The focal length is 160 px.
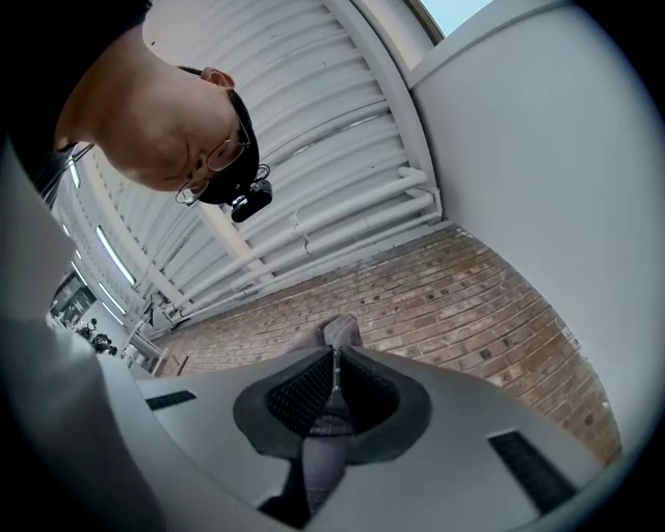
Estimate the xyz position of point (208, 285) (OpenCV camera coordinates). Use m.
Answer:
(-1.380, 0.180, 1.433)

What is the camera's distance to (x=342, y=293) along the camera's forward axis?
1064 mm

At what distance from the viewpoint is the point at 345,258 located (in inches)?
51.83

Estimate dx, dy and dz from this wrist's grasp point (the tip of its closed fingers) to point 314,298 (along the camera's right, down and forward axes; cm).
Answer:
(-14.7, 17.2, 104.9)

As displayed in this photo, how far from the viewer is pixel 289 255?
1.226 m

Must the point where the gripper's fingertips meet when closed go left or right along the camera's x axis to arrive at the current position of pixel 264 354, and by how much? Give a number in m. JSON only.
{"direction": "left", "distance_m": 0.458}

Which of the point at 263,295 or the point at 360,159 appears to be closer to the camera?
the point at 360,159

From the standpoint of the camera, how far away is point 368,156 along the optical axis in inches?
44.83

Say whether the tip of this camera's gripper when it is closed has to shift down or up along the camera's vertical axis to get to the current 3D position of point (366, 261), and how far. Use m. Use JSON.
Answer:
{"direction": "up", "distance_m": 0.112}

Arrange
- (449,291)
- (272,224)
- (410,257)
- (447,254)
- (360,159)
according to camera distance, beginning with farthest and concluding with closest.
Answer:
(272,224) > (360,159) > (410,257) > (447,254) > (449,291)

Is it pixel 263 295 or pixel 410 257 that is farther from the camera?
pixel 263 295

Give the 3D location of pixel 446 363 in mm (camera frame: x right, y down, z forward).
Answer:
(432, 366, 477)

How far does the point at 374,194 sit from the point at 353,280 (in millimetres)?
603

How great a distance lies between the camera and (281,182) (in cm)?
124.1

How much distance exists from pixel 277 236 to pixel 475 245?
4.640ft

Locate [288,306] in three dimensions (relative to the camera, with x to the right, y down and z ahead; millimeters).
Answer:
(-376, 302, 1221)

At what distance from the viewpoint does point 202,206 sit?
1.147m

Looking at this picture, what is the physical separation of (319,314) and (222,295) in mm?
1259

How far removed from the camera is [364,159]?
45.37 inches

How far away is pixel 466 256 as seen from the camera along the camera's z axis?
0.804 metres

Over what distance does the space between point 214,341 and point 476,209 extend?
2.487m

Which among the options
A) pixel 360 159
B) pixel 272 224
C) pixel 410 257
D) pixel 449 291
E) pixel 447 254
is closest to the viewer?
pixel 449 291

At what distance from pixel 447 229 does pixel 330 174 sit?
1.067 m

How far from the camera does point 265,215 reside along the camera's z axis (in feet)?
4.644

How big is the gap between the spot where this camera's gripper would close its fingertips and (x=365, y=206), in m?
1.040

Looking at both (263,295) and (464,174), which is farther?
(263,295)

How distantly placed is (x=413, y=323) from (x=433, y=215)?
82.2cm
